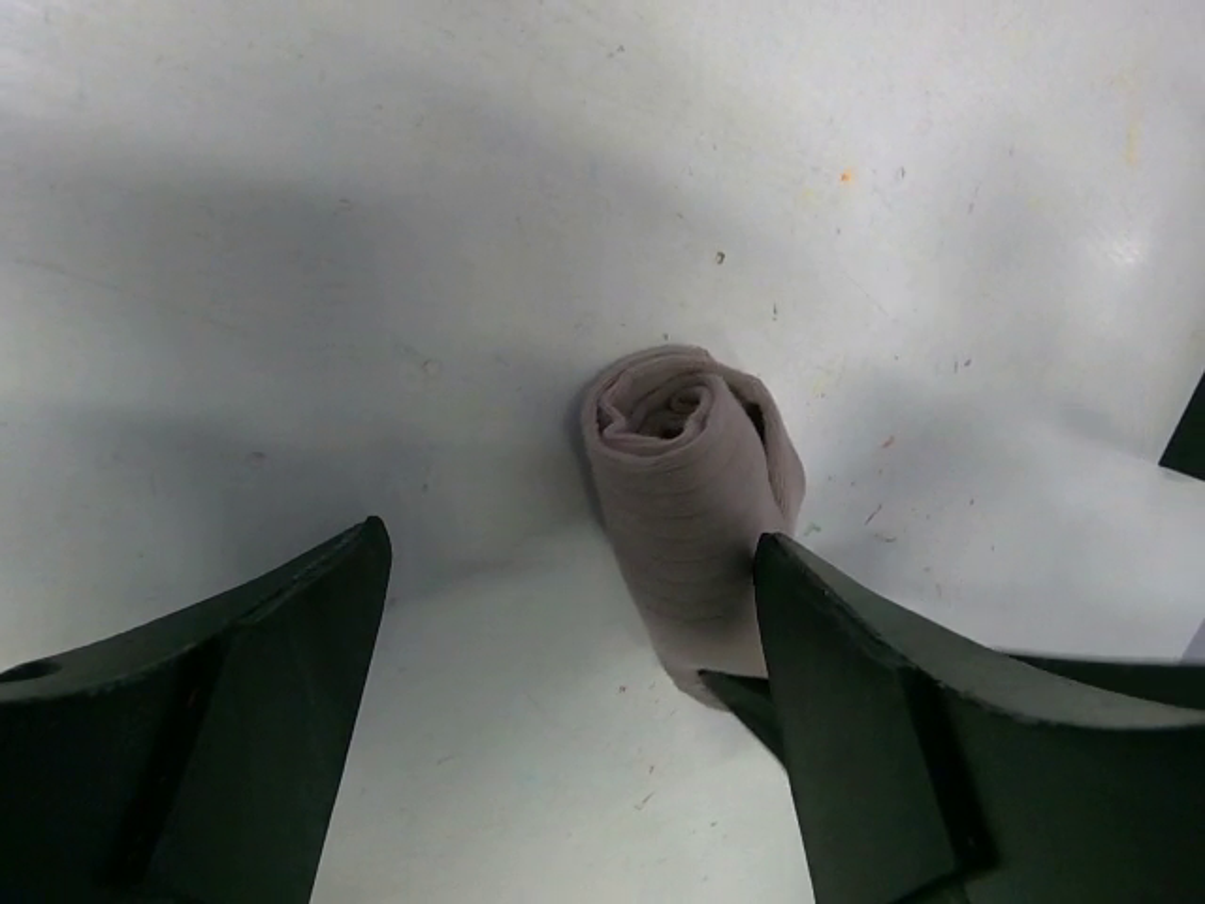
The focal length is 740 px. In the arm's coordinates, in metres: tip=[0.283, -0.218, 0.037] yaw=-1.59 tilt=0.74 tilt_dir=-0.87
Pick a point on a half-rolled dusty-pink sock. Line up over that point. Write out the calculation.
Half-rolled dusty-pink sock: pixel (697, 469)
Where the gripper would land: (506, 492)
Offset right in the image ≈ 0.025 m
Offset up in the image ≈ 0.014 m
Image right, in the arm's axes = (cos(yaw), sin(yaw)) = (cos(-1.59), sin(-1.59)) = (-0.019, -1.000)
Image up, in the arm's axes = (-sin(yaw), cos(yaw)) = (1.000, -0.019)
Move = offset right × image right + offset up × image up = 0.025 × (-0.019, -1.000) + 0.014 × (1.000, -0.019) = (0.014, -0.025) m
Target = tip + move = (0.283, -0.218) + (0.014, -0.025) = (0.297, -0.243) m
Length of the move = √(0.014² + (-0.025)²) = 0.029 m
Lined up before the move (within 0.02 m)? 0.029 ≥ 0.02, so no
